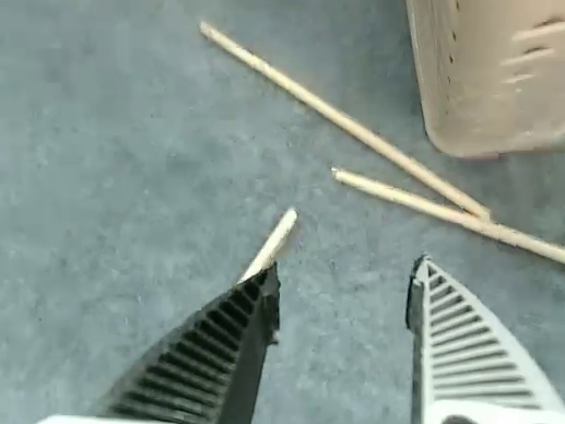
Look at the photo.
What's the distance from my viewpoint to the spot at [342, 334] (metres)? A rough figure will do.
Answer: 0.24 m.
Where along the depth axis is the spot at [245, 231], counting from the camera (metres)? A rough figure will do.
Answer: 0.26 m.
In the actual world, the spot at [162, 402] is how far from the spot at [279, 345] (metres)? A rough figure will do.
Answer: 0.16 m.
What's the depth of the spot at [528, 219] in this frame (metres)? A rough figure will do.
Answer: 0.23 m.
Find the distance between the spot at [320, 341] and the camera. (Unit: metres) A rough figure will do.
Answer: 0.24 m.
